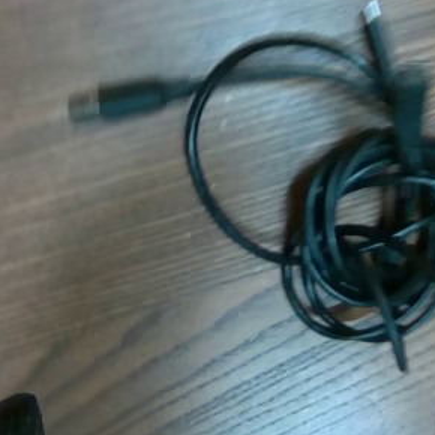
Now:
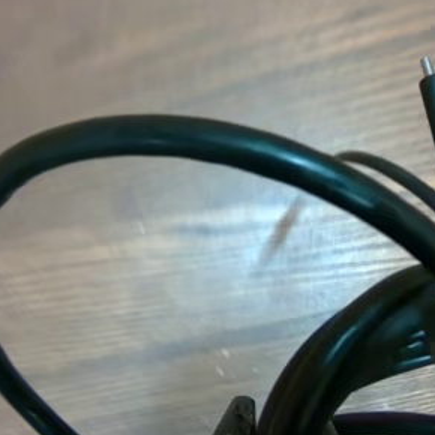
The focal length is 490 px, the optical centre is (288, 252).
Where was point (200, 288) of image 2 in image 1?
[179, 9]
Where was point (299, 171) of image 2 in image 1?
moved
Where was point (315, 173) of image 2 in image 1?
moved
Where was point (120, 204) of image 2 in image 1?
out of view
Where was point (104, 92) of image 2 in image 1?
out of view
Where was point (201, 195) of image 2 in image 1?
out of view
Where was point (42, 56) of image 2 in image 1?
out of view
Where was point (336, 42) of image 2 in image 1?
out of view
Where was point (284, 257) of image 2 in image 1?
out of view
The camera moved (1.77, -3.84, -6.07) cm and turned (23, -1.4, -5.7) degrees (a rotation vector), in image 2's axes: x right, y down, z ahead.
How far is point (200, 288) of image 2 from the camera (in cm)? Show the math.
In image 1: (179, 9)
Lens distortion: small
Corrected for the turn = (179, 9) rotated by (-23, 1.4, 5.7) degrees = (215, 216)
Parallax in y = 216 - 288 = -72 px
Pixels from centre = 216 - 252 = -36 px
Depth = (focal length * move down - pixels from centre * move ahead) / parallax = (490 * (-3.84) - (-36) * (-6.07)) / (-72) = (-1881.6 - 218.52) / (-72) = -2100.12 / (-72) = 29.2 cm
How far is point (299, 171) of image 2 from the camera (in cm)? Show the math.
In image 1: it moved, so can't triangulate
Depth ≈ 7.6 cm
